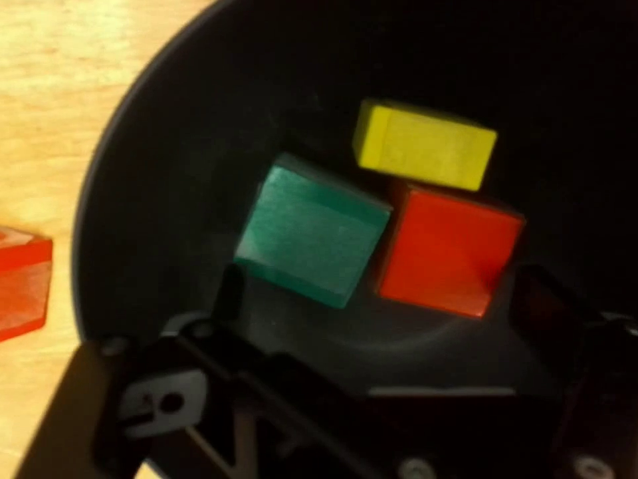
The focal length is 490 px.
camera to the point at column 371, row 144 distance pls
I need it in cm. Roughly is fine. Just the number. 14
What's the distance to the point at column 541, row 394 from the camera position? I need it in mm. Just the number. 170
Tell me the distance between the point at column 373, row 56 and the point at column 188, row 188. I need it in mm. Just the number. 68
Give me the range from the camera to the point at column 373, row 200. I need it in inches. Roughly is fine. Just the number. 6
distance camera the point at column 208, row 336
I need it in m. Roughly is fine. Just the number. 0.11
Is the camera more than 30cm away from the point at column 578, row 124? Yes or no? No
